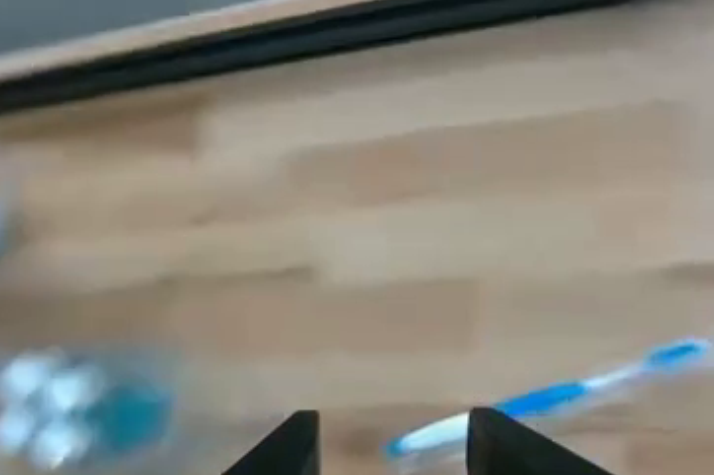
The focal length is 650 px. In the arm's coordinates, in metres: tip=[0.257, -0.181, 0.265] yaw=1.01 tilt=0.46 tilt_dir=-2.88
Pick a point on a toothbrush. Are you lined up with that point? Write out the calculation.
Toothbrush: at (673, 357)
Going straight down, the gripper lands at: (529, 343)
Gap right in the image ≈ 0.075 m
Gap up in the image ≈ -0.006 m
Image right, in the arm's axes = (cos(yaw), sin(yaw)) = (cos(1.01), sin(1.01)) = (0.532, 0.847)
Image up, in the arm's axes = (-sin(yaw), cos(yaw)) = (-0.847, 0.532)
Move = gap right × image right + gap up × image up = 0.075 × (0.532, 0.847) + (-0.006) × (-0.847, 0.532) = (0.045, 0.060) m
Goal = tip + move = (0.257, -0.181) + (0.045, 0.060) = (0.302, -0.121) m
Length of the move = √(0.045² + 0.060²) = 0.075 m
Lined up (within 0.02 m)? 0.075 ≥ 0.02, so no
